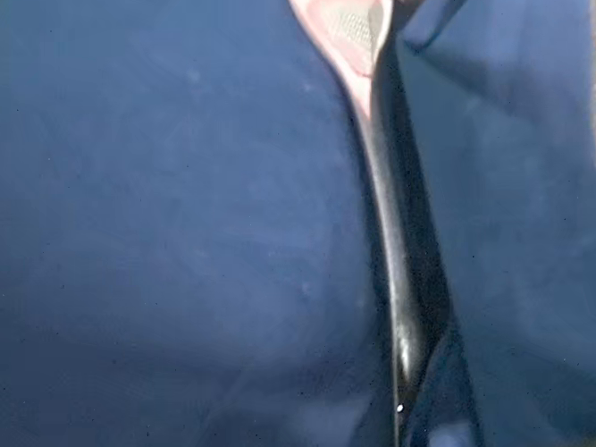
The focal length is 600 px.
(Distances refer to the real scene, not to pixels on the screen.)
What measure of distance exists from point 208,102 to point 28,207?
0.097 feet

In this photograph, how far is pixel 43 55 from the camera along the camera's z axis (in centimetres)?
9.8

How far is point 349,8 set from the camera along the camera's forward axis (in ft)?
0.38

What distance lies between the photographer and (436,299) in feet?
0.40

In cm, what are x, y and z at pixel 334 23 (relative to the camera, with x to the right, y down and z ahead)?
(0.8, -3.4, 11.4)

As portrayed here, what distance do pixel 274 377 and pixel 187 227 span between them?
29 mm

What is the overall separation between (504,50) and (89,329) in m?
0.09

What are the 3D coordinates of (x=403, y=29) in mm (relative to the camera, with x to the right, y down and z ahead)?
(21, -34, 115)

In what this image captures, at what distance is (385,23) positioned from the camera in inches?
4.63

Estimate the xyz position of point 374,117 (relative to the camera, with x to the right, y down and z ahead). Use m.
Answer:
(0.016, -0.019, 0.117)

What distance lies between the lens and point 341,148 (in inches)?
4.54

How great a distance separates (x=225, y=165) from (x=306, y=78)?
0.070 feet

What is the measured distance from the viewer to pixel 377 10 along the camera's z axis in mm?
117

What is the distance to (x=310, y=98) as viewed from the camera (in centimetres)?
11.3

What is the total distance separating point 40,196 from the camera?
0.10 meters

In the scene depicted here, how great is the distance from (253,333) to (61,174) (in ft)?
0.12

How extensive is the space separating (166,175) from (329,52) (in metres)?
0.04

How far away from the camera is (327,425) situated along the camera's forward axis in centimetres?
11.5
